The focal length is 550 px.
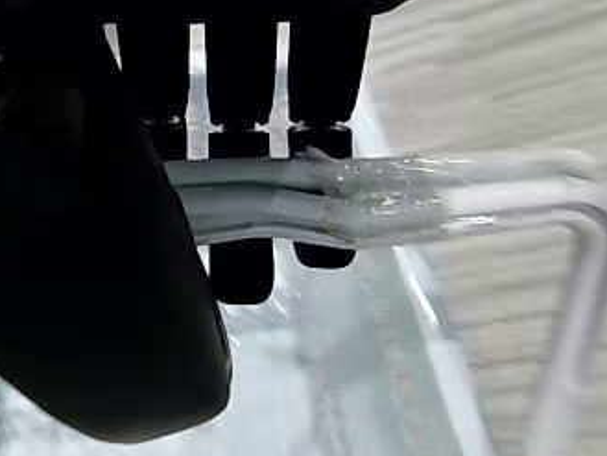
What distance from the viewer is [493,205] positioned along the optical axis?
0.363ft

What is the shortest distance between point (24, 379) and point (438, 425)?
7.38 inches

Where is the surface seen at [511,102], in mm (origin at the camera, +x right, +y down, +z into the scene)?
(357, -223, 1057)

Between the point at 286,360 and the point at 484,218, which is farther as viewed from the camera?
the point at 286,360

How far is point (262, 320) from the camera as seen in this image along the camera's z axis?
0.400 meters

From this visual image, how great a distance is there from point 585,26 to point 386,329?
41.08 inches

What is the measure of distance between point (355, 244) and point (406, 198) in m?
0.012

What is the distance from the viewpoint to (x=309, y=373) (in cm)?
37.1

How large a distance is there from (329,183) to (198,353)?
41 millimetres

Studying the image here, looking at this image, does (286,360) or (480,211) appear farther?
(286,360)

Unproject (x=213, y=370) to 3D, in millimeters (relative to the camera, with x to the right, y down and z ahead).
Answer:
(-14, 21, 83)

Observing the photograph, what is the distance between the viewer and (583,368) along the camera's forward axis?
0.586 ft

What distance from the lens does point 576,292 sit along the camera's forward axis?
0.518 feet

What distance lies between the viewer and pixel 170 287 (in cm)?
7.0

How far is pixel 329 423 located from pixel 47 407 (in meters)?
0.296

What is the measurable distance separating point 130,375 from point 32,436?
12.82 inches

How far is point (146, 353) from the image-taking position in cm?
7.1

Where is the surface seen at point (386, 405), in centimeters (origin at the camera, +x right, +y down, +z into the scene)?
(4.2, 9.4, 31.8)

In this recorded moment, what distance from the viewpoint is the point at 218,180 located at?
98 mm

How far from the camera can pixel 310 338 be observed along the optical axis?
0.379 m
